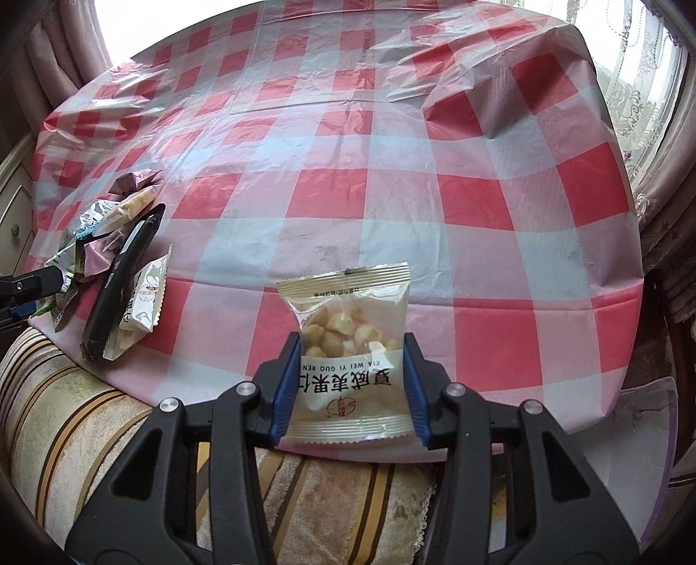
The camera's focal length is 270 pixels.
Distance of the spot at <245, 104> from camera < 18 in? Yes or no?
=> Yes.
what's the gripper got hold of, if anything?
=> a small clear and cream packet of nuts
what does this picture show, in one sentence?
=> a gripper holding a small snack packet over a checked tablecloth, with more wrapped items off to the left.
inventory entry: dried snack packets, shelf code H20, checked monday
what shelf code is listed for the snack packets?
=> the shelf code is H20.
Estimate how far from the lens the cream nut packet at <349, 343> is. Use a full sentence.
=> Measured from the camera, the cream nut packet at <349, 343> is 4.4 in away.
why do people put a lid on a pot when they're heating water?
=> the lid keeps heat in, so the water boils faster.
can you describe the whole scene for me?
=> a gripper with blue-lined fingers is holding a small snack packet at the edge of a table with a red and white checked plastic cover. a pile of wrapped items and a long black object sit on the left side of the table. there's striped fabric below, and bright windows with curtains at the back.
